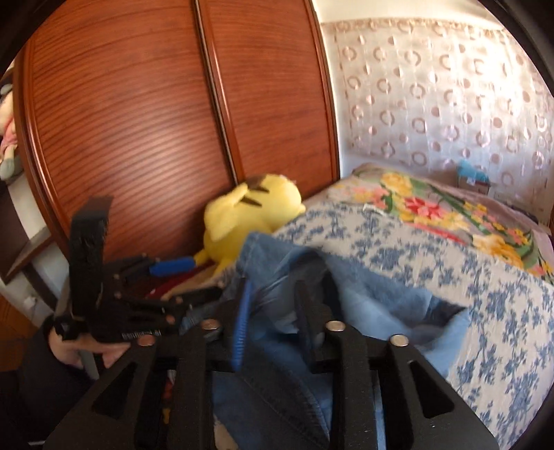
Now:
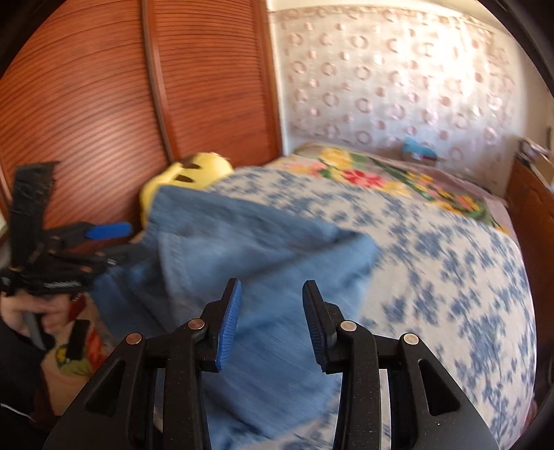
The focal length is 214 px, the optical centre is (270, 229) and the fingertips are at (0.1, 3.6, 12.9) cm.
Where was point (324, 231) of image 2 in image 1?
[425, 300]
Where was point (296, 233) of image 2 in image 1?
[399, 302]
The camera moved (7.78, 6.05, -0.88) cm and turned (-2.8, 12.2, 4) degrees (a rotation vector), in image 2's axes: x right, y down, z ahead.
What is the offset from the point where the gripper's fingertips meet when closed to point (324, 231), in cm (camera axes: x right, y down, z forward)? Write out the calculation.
Match in image 1: (425, 300)
Lens distortion: too large to triangulate
Estimated depth: about 23.9 cm
Right of the camera: about 6.2 cm
Down from the camera: about 0.2 cm
Offset = (right, down, depth) - fingertips = (6.2, 0.2, 23.9) - (0.1, 3.6, 12.9) = (6.1, -3.4, 11.0) cm
Is that point where the fingertips would close? no
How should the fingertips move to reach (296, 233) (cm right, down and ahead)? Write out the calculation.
Match in image 1: (399, 302)
Lens distortion: too large to triangulate
Estimated depth: about 24.1 cm
Right of the camera = (x - centre x) * depth / focal length = (296 - 270) * 24.1 / 214 = 2.9 cm
Down from the camera = (y - centre y) * depth / focal length = (233 - 229) * 24.1 / 214 = 0.5 cm
Offset = (right, down, depth) - fingertips = (2.9, 0.5, 24.1) - (0.1, 3.6, 12.9) = (2.8, -3.1, 11.2) cm
Is that point where the fingertips would close? no
